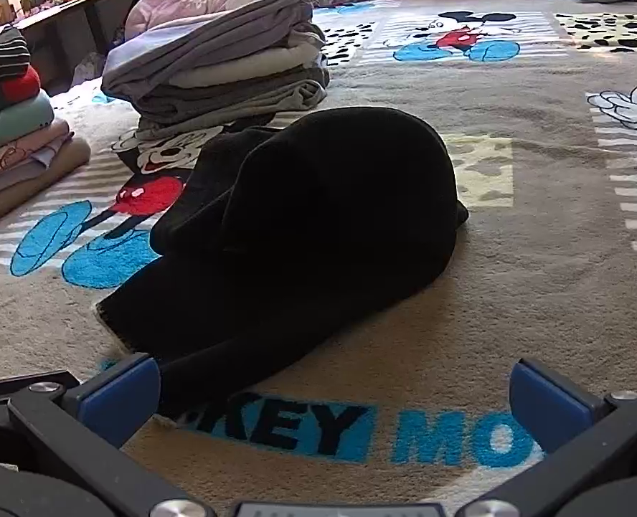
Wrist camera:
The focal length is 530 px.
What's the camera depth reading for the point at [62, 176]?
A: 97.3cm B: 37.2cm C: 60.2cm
C
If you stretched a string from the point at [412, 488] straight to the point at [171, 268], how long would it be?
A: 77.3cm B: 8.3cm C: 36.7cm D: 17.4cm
D
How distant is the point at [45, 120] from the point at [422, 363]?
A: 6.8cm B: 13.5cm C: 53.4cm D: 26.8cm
C
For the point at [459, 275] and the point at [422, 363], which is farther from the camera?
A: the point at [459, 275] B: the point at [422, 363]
A
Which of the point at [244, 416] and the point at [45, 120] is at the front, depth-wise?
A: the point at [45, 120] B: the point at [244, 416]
B
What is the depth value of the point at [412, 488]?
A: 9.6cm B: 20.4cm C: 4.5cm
B
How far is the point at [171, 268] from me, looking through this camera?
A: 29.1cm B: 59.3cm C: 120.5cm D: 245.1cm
A
